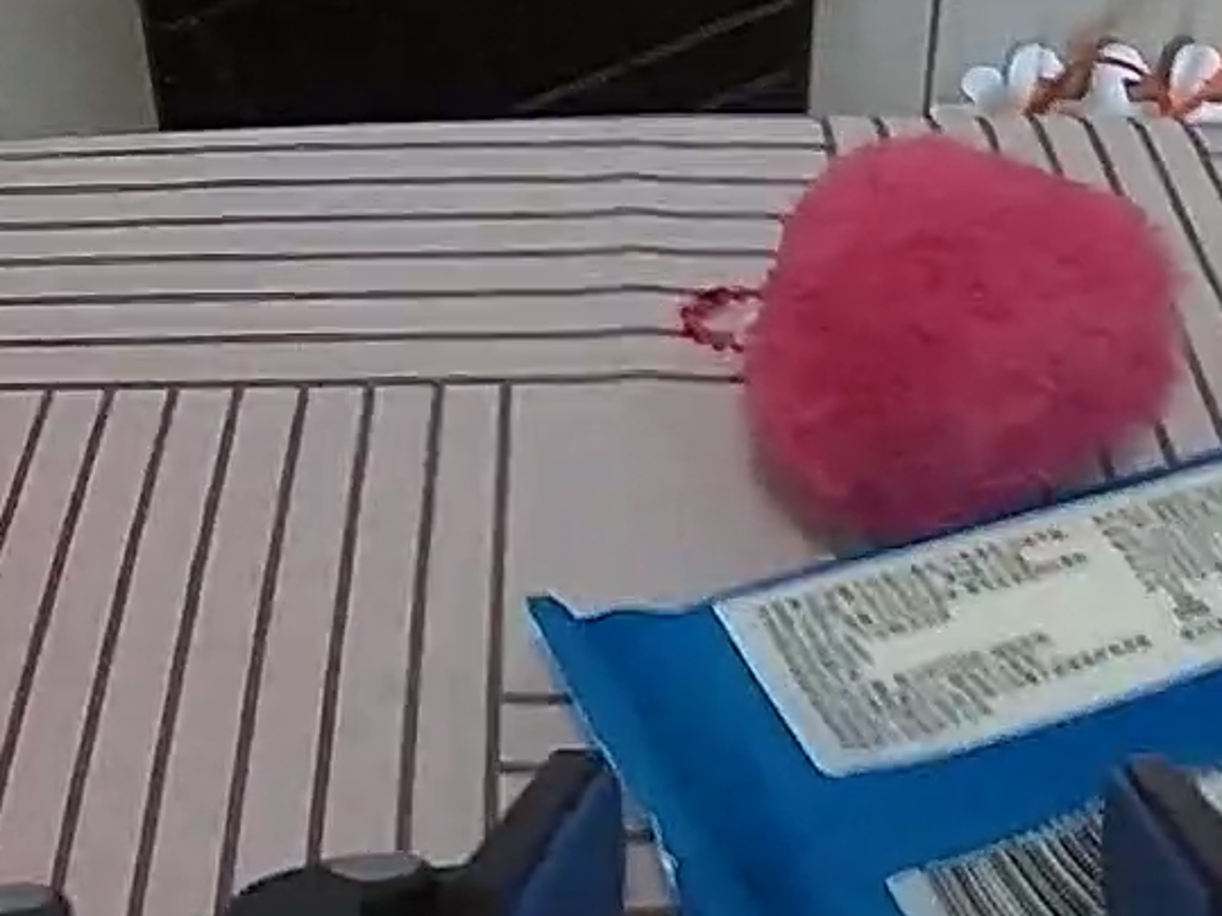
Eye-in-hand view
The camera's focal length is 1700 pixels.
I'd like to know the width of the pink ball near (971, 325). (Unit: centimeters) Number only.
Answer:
5.8
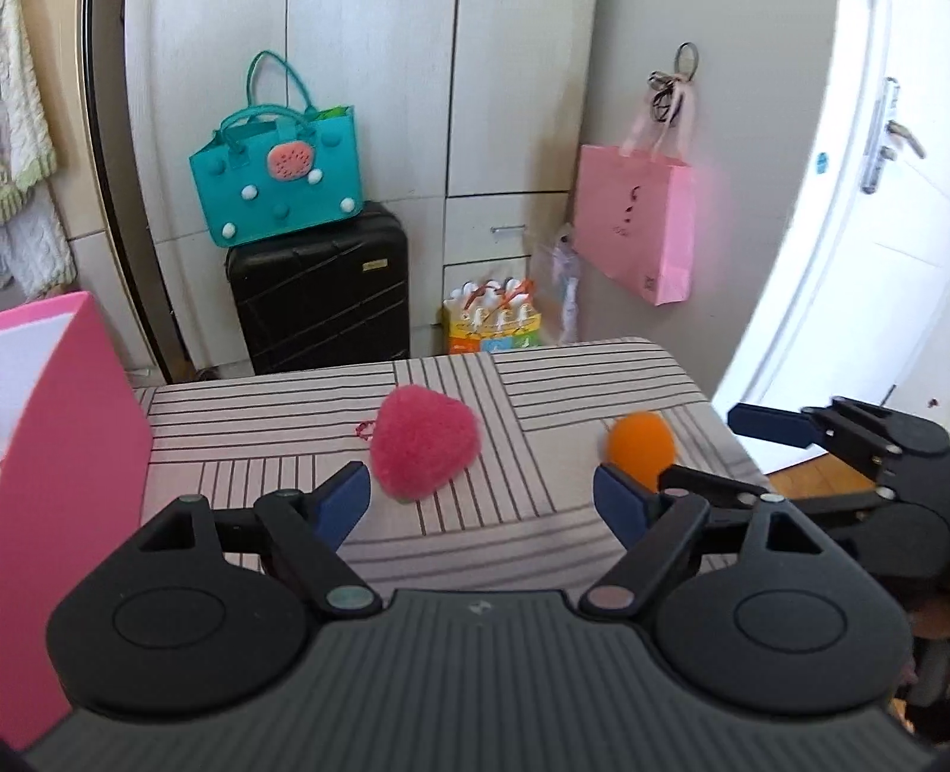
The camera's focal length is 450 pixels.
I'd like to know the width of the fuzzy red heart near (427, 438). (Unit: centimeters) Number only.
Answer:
5.4
